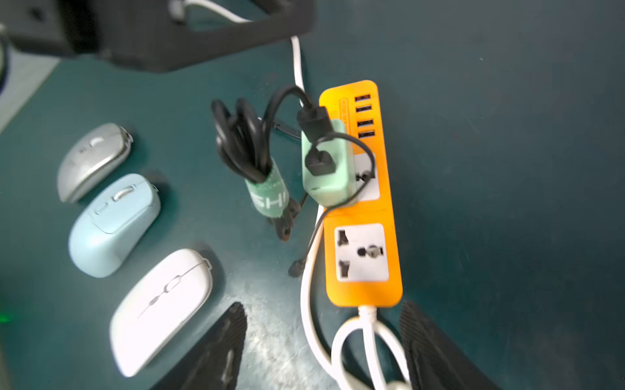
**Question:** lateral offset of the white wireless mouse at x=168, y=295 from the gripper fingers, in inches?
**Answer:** left: 5.4 in

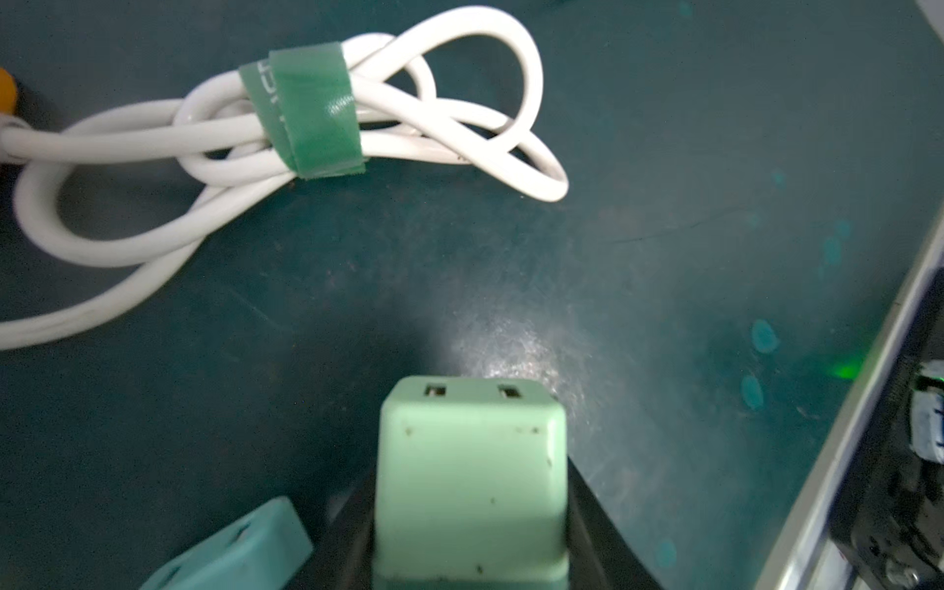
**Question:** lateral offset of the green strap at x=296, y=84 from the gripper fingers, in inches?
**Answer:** left: 1.8 in

